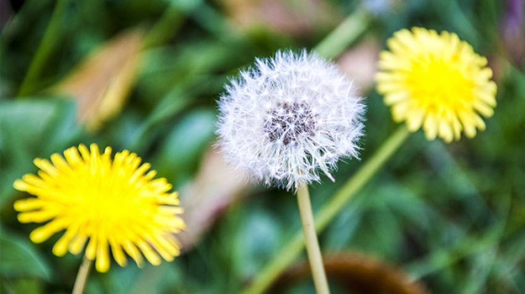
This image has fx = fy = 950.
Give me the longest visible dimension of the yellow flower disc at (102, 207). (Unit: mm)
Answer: 42
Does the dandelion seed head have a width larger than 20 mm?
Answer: yes
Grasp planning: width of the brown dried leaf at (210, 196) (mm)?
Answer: 14
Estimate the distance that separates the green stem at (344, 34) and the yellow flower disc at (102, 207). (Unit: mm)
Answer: 147
